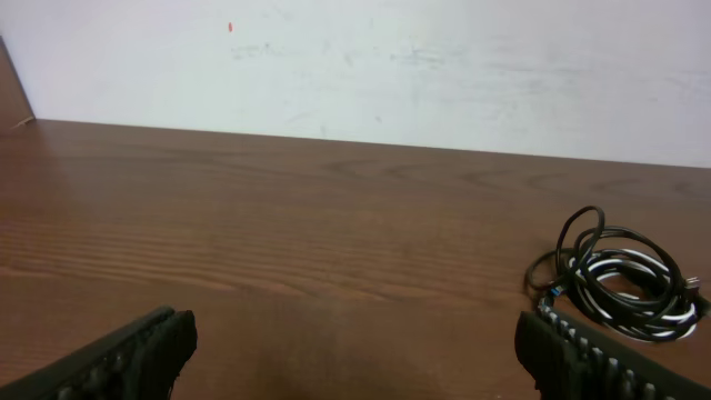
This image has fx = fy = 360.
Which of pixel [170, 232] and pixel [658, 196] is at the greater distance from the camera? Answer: pixel [658, 196]
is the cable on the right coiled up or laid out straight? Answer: coiled up
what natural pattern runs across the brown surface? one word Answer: grain
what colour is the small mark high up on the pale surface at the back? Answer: red-orange
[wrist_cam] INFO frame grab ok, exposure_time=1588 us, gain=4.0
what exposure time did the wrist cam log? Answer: 1588 us
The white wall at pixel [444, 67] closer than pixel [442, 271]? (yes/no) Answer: no
